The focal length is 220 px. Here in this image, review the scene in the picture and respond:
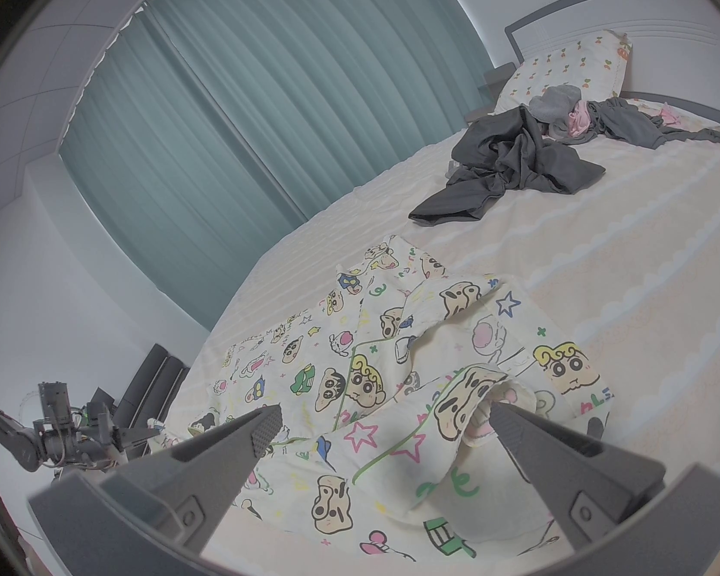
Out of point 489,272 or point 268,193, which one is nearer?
point 489,272

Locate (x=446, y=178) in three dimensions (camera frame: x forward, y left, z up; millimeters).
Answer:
(496, -209, 272)

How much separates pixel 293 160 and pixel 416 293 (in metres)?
1.462

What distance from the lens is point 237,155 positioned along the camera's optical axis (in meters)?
1.285

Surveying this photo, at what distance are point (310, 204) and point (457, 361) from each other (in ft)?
5.024

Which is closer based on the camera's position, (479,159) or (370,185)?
(479,159)

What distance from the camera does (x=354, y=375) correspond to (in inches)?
8.01

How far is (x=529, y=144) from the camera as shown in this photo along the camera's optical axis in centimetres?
25.9

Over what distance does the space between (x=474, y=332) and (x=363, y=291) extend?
19.7 centimetres

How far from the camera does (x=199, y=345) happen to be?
2019 mm

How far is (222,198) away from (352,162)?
0.974 m

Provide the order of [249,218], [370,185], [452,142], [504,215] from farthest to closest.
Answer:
[249,218], [370,185], [452,142], [504,215]

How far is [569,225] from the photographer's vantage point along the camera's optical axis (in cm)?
19.4

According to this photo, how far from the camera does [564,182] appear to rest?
0.222 metres

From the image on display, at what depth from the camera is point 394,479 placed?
106mm

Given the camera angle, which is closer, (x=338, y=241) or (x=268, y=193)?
(x=338, y=241)

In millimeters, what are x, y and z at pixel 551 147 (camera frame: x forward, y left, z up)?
(229, -280, 215)

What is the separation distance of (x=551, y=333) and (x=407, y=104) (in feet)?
5.125

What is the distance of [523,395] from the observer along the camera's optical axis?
0.342 feet

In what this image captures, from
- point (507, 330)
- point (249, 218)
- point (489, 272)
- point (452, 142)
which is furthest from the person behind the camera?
point (249, 218)

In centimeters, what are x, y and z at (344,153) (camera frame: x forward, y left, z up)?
(131.3, 11.1, 86.1)

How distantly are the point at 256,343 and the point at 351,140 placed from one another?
4.368ft

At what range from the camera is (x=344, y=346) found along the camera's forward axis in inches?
11.22
